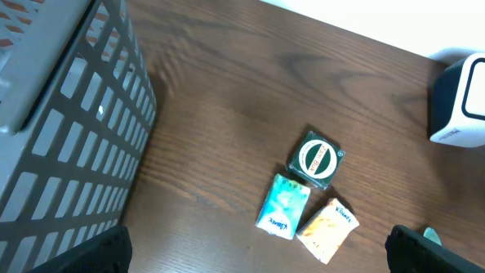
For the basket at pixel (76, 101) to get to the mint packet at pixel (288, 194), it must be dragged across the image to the right.
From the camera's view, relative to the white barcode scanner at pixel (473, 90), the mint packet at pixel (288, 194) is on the left.
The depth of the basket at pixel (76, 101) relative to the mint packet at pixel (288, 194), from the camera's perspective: closer.
